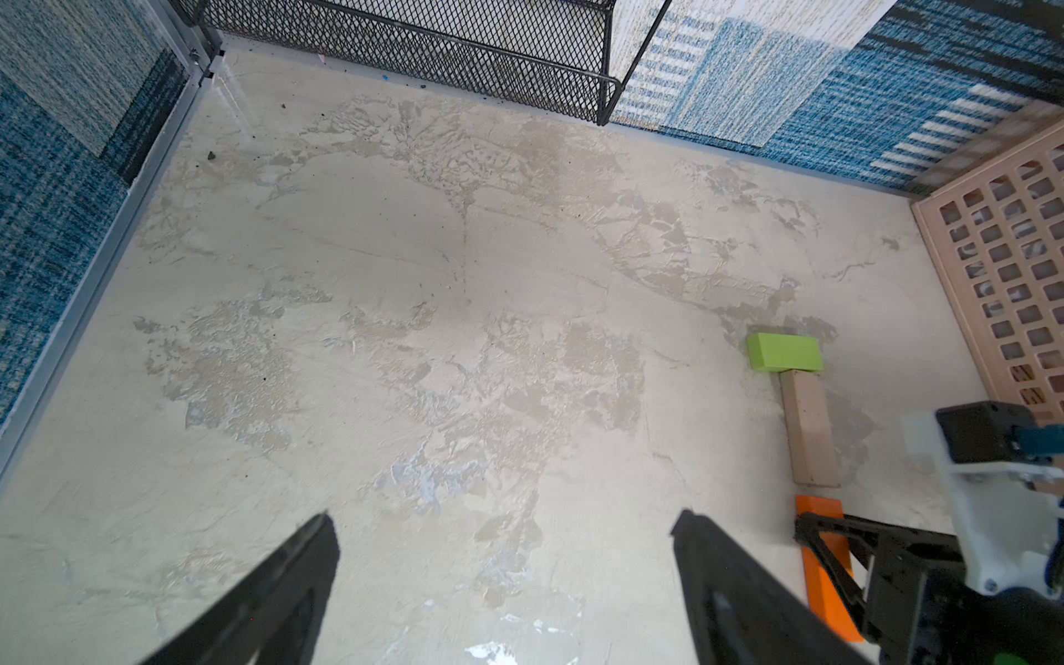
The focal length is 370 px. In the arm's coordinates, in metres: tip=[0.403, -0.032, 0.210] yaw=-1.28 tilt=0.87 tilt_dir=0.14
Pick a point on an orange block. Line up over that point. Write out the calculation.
Orange block: at (825, 603)
Where the gripper would land: (476, 506)
Gap right in the image ≈ 0.262 m
Gap up in the image ≈ -0.063 m
Image right, in the arm's axes = (cos(yaw), sin(yaw)) = (cos(-1.28), sin(-1.28)) = (0.287, -0.958)
Image up, in the arm's axes = (-sin(yaw), cos(yaw)) = (0.958, 0.287)
Move = gap right · image right + gap up · image up = 0.262 · (0.287, -0.958) + (-0.063) · (0.958, 0.287) = (0.015, -0.269) m
Goal = tip + move = (0.403, -0.032) + (0.015, -0.269) = (0.418, -0.301) m
Length of the move = √(0.015² + (-0.269)²) = 0.269 m
Lined up to begin with (within 0.02 m)? 0.269 ≥ 0.02, so no
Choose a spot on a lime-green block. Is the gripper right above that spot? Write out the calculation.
Lime-green block: at (777, 352)
Where the gripper would land: (476, 506)
Gap right in the image ≈ 0.260 m
Gap up in the image ≈ 0.116 m
Image right, in the arm's axes = (cos(yaw), sin(yaw)) = (cos(-1.28), sin(-1.28)) = (0.287, -0.958)
Image up, in the arm's axes = (-sin(yaw), cos(yaw)) = (0.958, 0.287)
Move = gap right · image right + gap up · image up = 0.260 · (0.287, -0.958) + 0.116 · (0.958, 0.287) = (0.186, -0.216) m
Goal = tip + move = (0.403, -0.032) + (0.186, -0.216) = (0.589, -0.248) m
Length of the move = √(0.186² + (-0.216)²) = 0.285 m
Lined up (within 0.02 m)? 0.285 ≥ 0.02, so no
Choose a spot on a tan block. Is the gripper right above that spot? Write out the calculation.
Tan block: at (814, 460)
Where the gripper would land: (476, 506)
Gap right in the image ≈ 0.279 m
Gap up in the image ≈ 0.031 m
Image right, in the arm's axes = (cos(yaw), sin(yaw)) = (cos(-1.28), sin(-1.28)) = (0.287, -0.958)
Image up, in the arm's axes = (-sin(yaw), cos(yaw)) = (0.958, 0.287)
Move = gap right · image right + gap up · image up = 0.279 · (0.287, -0.958) + 0.031 · (0.958, 0.287) = (0.110, -0.258) m
Goal = tip + move = (0.403, -0.032) + (0.110, -0.258) = (0.513, -0.290) m
Length of the move = √(0.110² + (-0.258)²) = 0.280 m
Lined up (within 0.02 m)? 0.280 ≥ 0.02, so no
